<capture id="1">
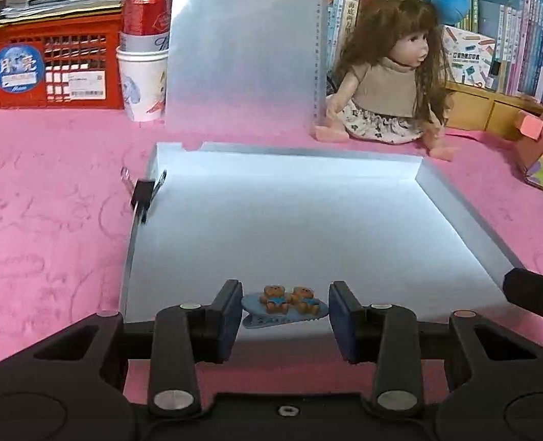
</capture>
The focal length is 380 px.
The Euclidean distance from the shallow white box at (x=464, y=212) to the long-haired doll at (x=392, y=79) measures 249 mm.
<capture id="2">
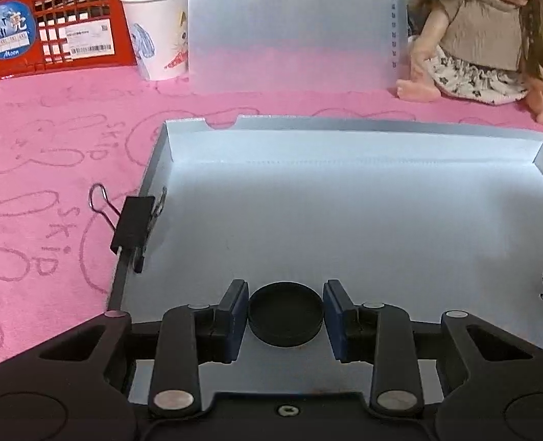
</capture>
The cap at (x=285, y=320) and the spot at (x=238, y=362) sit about 28 mm from each other.
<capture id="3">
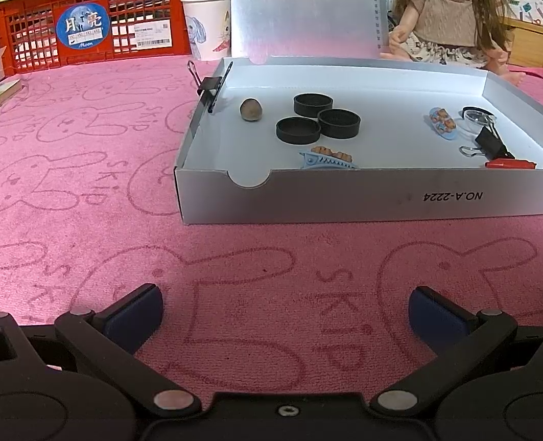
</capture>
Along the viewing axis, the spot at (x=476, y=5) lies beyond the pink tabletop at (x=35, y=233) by 234 mm.
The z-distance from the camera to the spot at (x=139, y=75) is 450 mm.
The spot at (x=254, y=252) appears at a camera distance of 190 mm.
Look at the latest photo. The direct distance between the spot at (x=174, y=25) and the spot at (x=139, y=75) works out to 132 mm.
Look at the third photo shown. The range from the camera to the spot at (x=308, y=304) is 164 mm.
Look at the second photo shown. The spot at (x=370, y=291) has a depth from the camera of 188 mm.
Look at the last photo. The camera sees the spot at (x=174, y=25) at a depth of 519 mm.
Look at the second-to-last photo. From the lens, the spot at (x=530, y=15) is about 300 mm away.
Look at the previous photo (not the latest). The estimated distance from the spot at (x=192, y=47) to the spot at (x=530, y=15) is 365 mm.
